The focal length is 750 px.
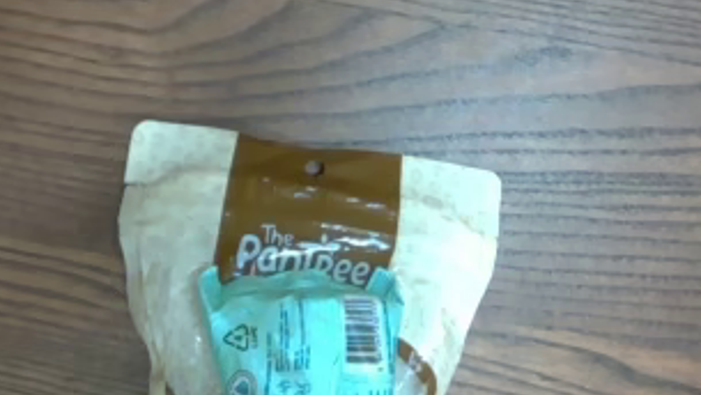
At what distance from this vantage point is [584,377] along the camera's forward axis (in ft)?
1.062

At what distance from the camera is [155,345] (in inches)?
11.40

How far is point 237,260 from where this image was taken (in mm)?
283

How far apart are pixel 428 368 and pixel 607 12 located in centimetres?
16.7

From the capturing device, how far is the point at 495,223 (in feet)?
1.041

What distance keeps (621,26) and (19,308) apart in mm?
282

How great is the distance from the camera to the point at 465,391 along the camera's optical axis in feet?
1.054

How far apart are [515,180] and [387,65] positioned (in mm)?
73

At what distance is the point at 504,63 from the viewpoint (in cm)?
31.9

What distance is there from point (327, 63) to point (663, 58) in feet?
0.465

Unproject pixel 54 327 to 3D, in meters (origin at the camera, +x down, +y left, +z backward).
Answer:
(0.055, 0.126, -0.311)

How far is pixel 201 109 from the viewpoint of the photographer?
31.2 cm

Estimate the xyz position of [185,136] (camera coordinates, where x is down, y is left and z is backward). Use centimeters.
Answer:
(-2.5, 6.8, -30.3)

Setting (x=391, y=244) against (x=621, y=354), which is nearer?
(x=391, y=244)

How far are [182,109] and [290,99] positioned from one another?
0.151ft

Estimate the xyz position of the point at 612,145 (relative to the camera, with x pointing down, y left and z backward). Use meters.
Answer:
(-0.022, -0.109, -0.322)

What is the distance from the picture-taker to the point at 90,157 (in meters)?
0.310

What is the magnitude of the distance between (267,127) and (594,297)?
0.508ft

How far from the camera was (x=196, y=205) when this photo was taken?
0.291 m
